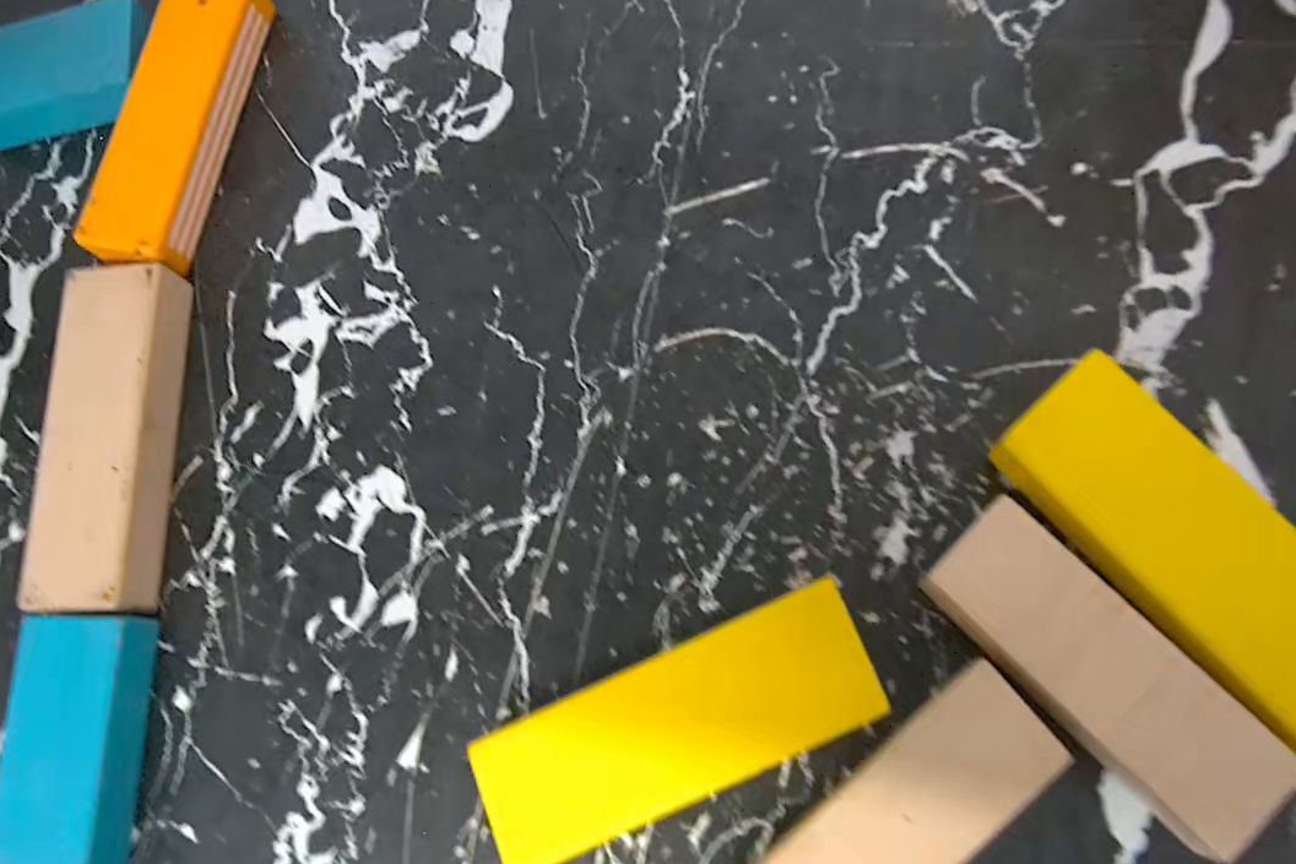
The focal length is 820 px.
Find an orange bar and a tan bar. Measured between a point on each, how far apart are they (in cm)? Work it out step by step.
Orange bar: at (174, 115), depth: about 23.9 cm
Tan bar: at (103, 439), depth: about 21.9 cm
Difference across the image: about 8.9 cm
Depth difference = 23.9 - 21.9 = 2.0 cm
Straight-line distance = sqrt(difference across the image^2 + depth difference^2) = sqrt(8.9^2 + 2.0^2) = 9.1 cm
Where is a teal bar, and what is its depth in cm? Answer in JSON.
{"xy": [54, 824], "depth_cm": 19.9}
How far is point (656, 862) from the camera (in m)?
0.190
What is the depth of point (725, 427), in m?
0.210
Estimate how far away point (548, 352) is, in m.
0.221
